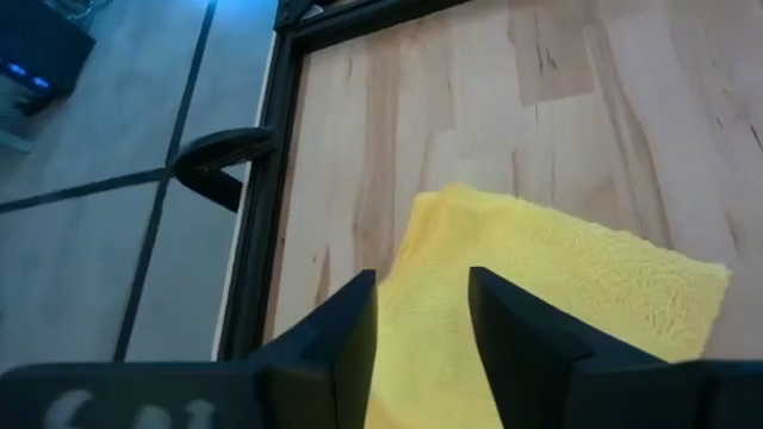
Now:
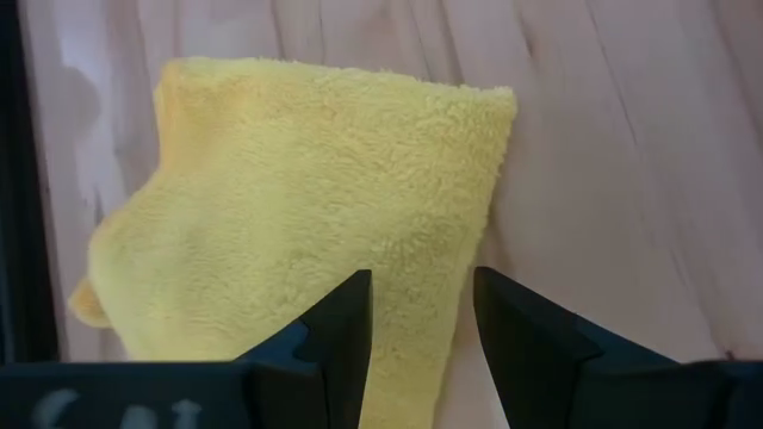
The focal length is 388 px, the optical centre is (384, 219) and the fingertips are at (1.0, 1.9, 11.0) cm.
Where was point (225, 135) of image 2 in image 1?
[484, 246]
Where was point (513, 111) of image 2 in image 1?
[726, 283]
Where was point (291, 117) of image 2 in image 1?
[542, 244]
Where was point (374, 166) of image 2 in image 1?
[616, 297]
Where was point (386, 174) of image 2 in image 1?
[627, 306]
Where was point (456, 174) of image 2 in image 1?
[685, 319]
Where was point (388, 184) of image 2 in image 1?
[628, 313]
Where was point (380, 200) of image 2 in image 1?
[622, 324]
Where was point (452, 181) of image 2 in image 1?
[683, 324]
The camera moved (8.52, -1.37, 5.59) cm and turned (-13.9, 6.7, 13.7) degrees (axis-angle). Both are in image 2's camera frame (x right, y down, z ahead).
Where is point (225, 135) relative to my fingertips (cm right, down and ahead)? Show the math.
In image 1: (484, 246)
Lens distortion: small
With the camera's turn undone = (484, 246) rotated by (13.9, -6.7, -13.7) degrees = (431, 133)
Parallax in x = 431 − 225 = 206 px
Pixels from centre = 431 − 384 = 47 px
Depth = (focal length × move right − pixels from centre × move ahead) / parallax = (388 × 8.52 − 47 × 5.59) / 206 = (3305.76 − 262.73) / 206 = 3043.03 / 206 = 14.8 cm
Right of the camera = (x − centre x) × depth / focal length = (225 − 384) × 14.8 / 388 = -6.1 cm
Down from the camera = (y − centre y) × depth / focal length = (135 − 219) × 14.8 / 388 = -3.2 cm
From the fingertips = (right, down, depth) − fingertips = (-6.1, -3.2, 14.8) − (1.0, 1.9, 11.0) = (-7.1, -5.1, 3.8) cm
Would closing now pinch that exact spot? no
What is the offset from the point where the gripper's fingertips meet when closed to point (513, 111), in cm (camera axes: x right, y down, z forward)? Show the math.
In image 1: (726, 283)
Lens distortion: small
With the camera's turn undone = (726, 283) rotated by (13.9, -6.7, -13.7) degrees = (651, 116)
Parallax in x = 651 − 513 = 138 px
Pixels from centre = 651 − 384 = 267 px
Depth = (focal length × move right − pixels from centre × move ahead) / parallax = (388 × 8.52 − 267 × 5.59) / 138 = (3305.76 − 1492.53) / 138 = 1813.23 / 138 = 13.1 cm
Right of the camera = (x − centre x) × depth / focal length = (513 − 384) × 13.1 / 388 = 4.4 cm
Down from the camera = (y − centre y) × depth / focal length = (111 − 219) × 13.1 / 388 = -3.6 cm
From the fingertips = (right, down, depth) − fingertips = (4.4, -3.6, 13.1) − (1.0, 1.9, 11.0) = (3.4, -5.5, 2.1) cm
Would closing now pinch that exact spot? no
